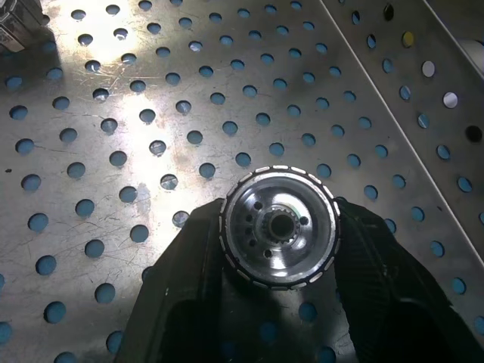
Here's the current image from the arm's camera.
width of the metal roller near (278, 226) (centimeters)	3.6
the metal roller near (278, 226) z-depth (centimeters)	9.4
